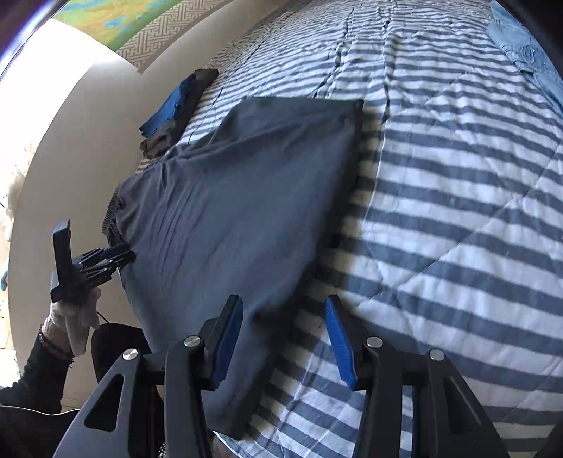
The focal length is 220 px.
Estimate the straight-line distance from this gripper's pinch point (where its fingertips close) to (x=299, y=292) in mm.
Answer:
13

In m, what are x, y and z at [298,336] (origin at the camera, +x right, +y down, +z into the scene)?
(0.011, 0.059, 0.127)

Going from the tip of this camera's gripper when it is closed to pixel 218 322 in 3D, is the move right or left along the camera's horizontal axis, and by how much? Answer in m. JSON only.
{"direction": "left", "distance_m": 0.029}

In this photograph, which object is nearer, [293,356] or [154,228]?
[293,356]

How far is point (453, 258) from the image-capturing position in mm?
89

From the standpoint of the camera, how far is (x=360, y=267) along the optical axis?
4.70 inches

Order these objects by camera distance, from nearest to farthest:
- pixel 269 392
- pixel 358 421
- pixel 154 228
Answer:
pixel 358 421 → pixel 269 392 → pixel 154 228

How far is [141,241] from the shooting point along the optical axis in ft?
0.887

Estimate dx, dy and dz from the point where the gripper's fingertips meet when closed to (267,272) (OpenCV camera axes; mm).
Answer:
(-10, -18, 5)

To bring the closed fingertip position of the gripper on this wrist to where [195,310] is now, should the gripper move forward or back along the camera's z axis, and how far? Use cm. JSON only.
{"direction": "forward", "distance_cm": 3.4}

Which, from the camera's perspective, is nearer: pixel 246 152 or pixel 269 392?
pixel 269 392

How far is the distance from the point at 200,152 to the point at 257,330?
0.194m

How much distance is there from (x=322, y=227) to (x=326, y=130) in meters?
0.076

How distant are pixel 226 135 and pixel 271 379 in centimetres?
23.5

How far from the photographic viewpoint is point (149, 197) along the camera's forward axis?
27.8 centimetres

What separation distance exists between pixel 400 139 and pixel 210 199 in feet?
0.562

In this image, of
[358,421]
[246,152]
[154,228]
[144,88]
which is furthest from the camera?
[144,88]

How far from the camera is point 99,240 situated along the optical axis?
1.901 feet

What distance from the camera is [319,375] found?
0.111m

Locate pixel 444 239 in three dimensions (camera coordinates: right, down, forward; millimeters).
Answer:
(90, -2, 95)

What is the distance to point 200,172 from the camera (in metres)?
0.212

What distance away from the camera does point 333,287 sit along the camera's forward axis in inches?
4.92

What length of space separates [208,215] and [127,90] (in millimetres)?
827

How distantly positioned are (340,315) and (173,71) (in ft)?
3.355

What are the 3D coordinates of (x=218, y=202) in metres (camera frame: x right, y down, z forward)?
(-0.057, -0.037, 0.189)

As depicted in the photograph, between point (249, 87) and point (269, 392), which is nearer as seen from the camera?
point (269, 392)

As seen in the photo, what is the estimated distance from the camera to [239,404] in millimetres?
116
